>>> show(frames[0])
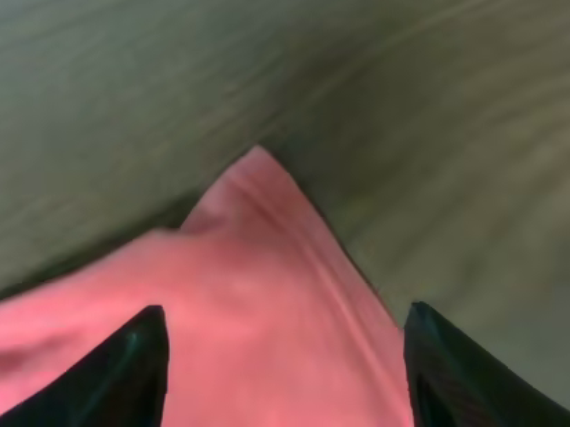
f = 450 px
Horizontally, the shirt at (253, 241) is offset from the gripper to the left.
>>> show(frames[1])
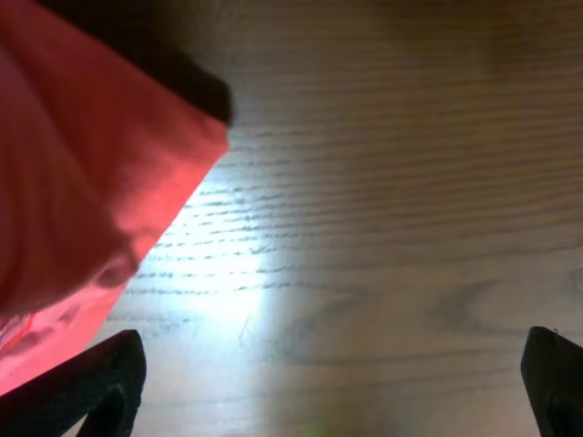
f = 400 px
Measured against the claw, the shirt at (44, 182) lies left.
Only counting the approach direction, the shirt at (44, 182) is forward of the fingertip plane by 5.6 centimetres.
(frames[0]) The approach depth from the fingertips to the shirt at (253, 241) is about 7.9 centimetres.
